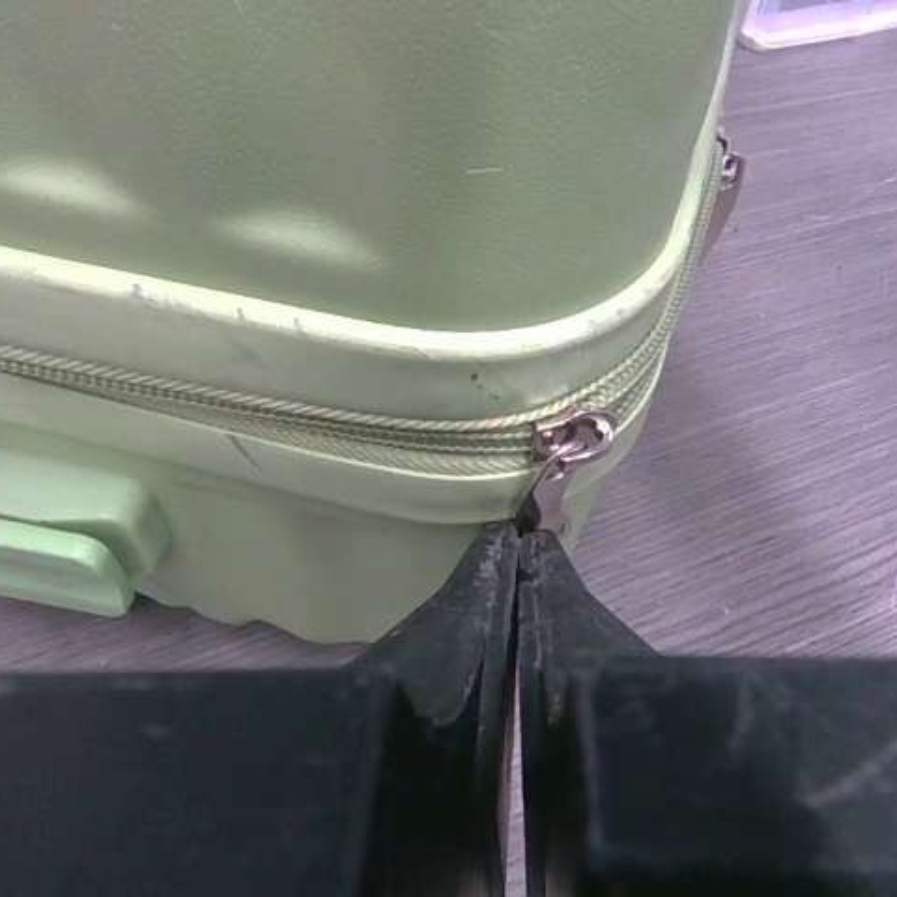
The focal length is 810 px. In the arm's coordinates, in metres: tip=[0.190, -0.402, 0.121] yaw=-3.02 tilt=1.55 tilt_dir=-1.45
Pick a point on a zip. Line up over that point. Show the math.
Zip: pixel (488, 443)
Spot straight below the gripper: (516, 550)
Offset right in the picture ≈ -0.009 m
Offset up in the picture ≈ 0.003 m
Picture right, in the arm's axes = (cos(yaw), sin(yaw)) = (cos(-3.02), sin(-3.02)) = (-0.993, -0.121)
Picture up, in the arm's axes = (-sin(yaw), cos(yaw)) = (0.121, -0.993)
Move = offset right × picture right + offset up × picture up = -0.009 × (-0.993, -0.121) + 0.003 × (0.121, -0.993) = (0.009, -0.002) m
New position = tip + move = (0.190, -0.402) + (0.009, -0.002) = (0.199, -0.404) m
Length of the move = √(0.009² + (-0.002)²) = 0.009 m
Lined up to begin with (within 0.02 m)? 0.009 < 0.02, so yes
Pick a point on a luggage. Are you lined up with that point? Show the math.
Luggage: pixel (197, 262)
Spot straight below the gripper: (516, 550)
Offset right in the picture ≈ -0.053 m
Offset up in the picture ≈ 0.012 m
Picture right, in the arm's axes = (cos(yaw), sin(yaw)) = (cos(-3.02), sin(-3.02)) = (-0.993, -0.121)
Picture up, in the arm's axes = (-sin(yaw), cos(yaw)) = (0.121, -0.993)
Move = offset right × picture right + offset up × picture up = -0.053 × (-0.993, -0.121) + 0.012 × (0.121, -0.993) = (0.054, -0.006) m
New position = tip + move = (0.190, -0.402) + (0.054, -0.006) = (0.244, -0.408) m
Length of the move = √(0.054² + (-0.006)²) = 0.054 m
Lined up (within 0.02 m)? 0.054 ≥ 0.02, so no
